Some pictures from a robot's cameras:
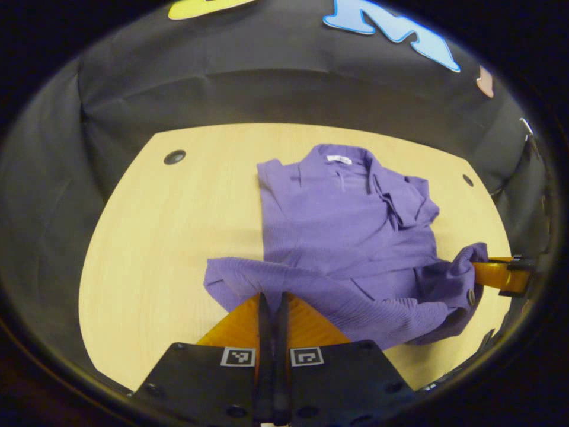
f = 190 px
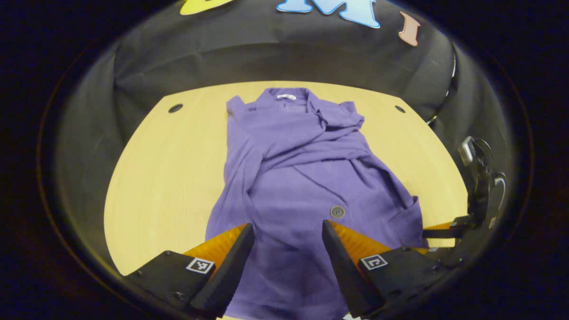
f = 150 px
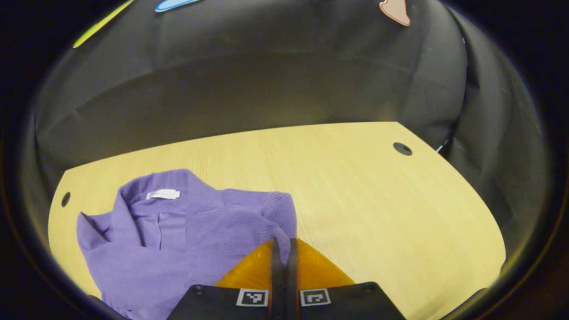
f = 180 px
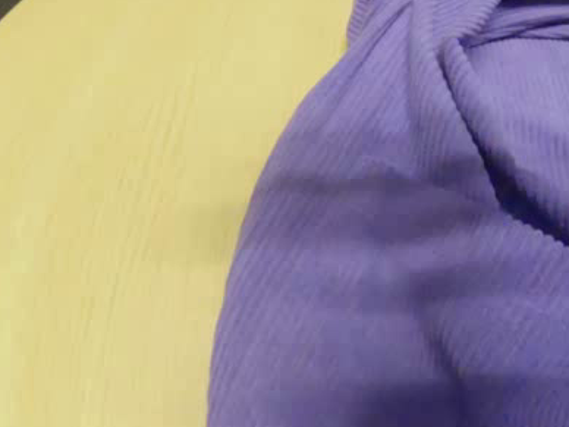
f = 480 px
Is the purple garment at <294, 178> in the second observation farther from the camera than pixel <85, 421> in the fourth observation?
Yes.
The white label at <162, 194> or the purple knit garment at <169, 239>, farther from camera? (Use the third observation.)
The white label.
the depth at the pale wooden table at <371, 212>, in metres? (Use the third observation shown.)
About 0.201 metres.
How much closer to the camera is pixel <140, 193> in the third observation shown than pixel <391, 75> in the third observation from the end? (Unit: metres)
0.273 metres.
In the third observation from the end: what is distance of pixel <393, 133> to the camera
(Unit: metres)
About 0.358 metres.
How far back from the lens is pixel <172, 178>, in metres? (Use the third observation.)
About 0.218 metres.
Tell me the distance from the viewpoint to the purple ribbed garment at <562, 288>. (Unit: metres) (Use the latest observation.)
About 0.131 metres.
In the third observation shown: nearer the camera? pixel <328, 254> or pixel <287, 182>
Pixel <328, 254>.
